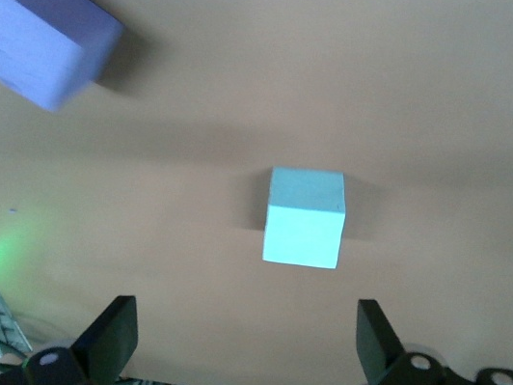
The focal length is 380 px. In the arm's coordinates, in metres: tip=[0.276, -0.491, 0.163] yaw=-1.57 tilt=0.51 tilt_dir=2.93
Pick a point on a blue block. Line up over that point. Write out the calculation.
Blue block: pixel (43, 40)
Spot straight below the gripper: (282, 134)
Gap right in the image ≈ -0.140 m
Gap up in the image ≈ 0.089 m
Image right, in the arm's axes = (cos(yaw), sin(yaw)) = (cos(-1.57), sin(-1.57)) = (0.001, -1.000)
Image up, in the arm's axes = (-sin(yaw), cos(yaw)) = (1.000, 0.001)
Move = gap right · image right + gap up · image up = -0.140 · (0.001, -1.000) + 0.089 · (1.000, 0.001) = (0.089, 0.140) m
Target = tip + move = (0.276, -0.491) + (0.089, 0.140) = (0.365, -0.351) m
Length of the move = √(0.089² + 0.140²) = 0.166 m
Lined up already (within 0.02 m)? 0.166 ≥ 0.02, so no
